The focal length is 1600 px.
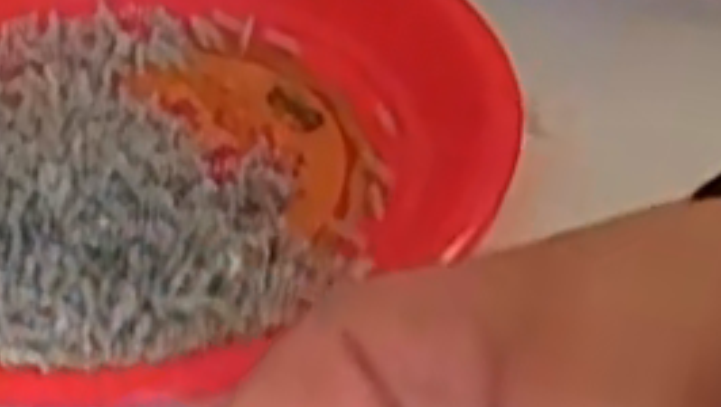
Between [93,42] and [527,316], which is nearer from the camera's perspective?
[527,316]

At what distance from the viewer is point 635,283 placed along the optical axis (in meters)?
0.223

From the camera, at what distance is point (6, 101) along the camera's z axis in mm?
514

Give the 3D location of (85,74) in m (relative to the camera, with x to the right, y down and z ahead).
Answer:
(-0.089, -0.042, 0.517)

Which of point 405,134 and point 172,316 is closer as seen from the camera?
point 172,316

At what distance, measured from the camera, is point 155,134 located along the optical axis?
19.36 inches

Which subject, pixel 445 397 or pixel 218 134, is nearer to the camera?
pixel 445 397

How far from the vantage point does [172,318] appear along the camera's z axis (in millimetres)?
414

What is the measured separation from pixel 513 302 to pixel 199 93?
309 mm

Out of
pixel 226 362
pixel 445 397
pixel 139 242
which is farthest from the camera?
pixel 139 242

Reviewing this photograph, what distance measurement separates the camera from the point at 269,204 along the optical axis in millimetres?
466

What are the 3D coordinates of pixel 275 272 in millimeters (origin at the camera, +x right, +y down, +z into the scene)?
(-24, 19, 441)

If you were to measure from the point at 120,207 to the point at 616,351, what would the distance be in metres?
0.260

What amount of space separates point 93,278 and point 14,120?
0.305 feet

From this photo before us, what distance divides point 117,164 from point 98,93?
0.056 m

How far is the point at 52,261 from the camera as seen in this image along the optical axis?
43.7 cm

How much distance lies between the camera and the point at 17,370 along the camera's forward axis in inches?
15.58

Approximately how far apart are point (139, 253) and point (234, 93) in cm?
9.3

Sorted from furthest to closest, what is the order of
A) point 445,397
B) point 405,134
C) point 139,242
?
1. point 405,134
2. point 139,242
3. point 445,397

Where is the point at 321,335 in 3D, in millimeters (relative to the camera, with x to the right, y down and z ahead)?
(-5, 18, 221)

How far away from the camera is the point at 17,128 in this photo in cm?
49.7

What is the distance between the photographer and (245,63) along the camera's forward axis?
0.531 m

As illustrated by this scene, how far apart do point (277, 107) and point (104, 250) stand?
93 millimetres
